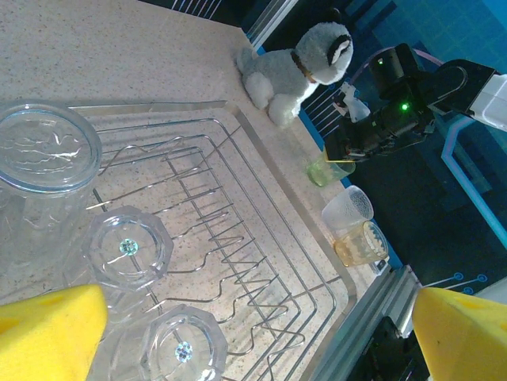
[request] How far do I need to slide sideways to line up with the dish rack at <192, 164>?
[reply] 4.0 inches to the left
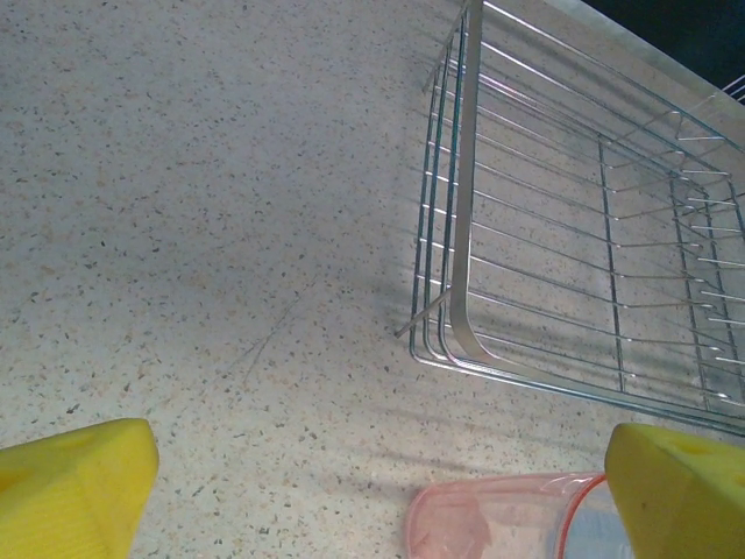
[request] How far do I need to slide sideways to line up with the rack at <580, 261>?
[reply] 7.5 inches to the right
